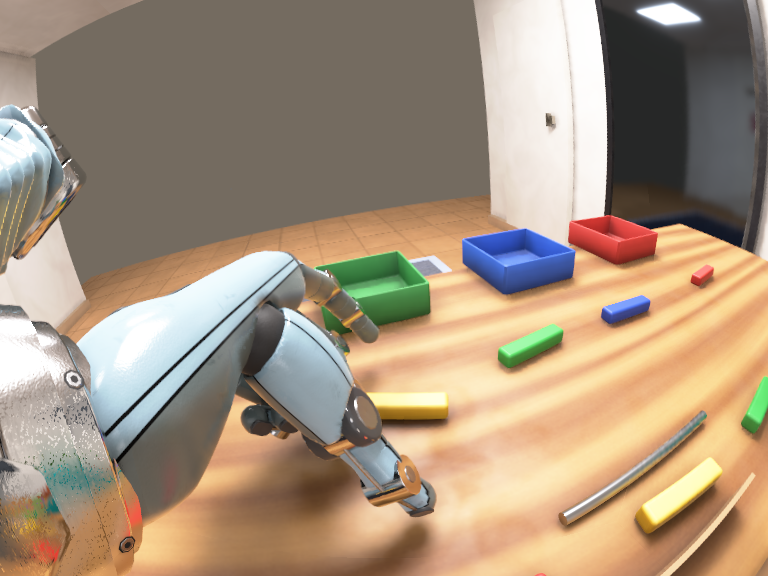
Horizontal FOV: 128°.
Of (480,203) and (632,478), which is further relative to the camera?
(480,203)

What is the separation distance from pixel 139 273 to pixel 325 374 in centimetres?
439.0

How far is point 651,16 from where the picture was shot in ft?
3.257

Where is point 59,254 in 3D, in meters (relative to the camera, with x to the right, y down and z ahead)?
(-3.127, -0.323, 2.260)

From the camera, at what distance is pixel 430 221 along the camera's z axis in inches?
144.93

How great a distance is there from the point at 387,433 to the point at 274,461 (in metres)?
0.072

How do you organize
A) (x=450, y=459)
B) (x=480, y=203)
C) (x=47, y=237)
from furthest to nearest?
(x=480, y=203) → (x=47, y=237) → (x=450, y=459)

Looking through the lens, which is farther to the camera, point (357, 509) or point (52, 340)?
point (357, 509)

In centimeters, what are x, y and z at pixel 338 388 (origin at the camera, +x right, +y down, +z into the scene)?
(-1.5, 3.3, 11.0)

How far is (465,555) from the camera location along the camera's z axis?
4.77 inches

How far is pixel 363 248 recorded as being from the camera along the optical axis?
3086mm

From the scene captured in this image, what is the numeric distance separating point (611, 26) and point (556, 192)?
4.237 ft

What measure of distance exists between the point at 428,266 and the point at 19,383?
2.507m

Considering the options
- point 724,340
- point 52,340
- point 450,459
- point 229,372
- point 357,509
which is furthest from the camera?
point 724,340

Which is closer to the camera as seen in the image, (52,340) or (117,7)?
(52,340)

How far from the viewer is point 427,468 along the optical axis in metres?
0.172

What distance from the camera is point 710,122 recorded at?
0.957 metres

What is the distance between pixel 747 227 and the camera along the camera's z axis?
3.098 ft

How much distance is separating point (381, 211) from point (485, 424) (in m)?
4.304

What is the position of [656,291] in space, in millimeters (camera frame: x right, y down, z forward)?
(305, 4, 301)

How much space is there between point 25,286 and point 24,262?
20.6 centimetres

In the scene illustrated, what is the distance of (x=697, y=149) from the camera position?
108.6cm

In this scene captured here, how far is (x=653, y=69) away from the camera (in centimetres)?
115.3
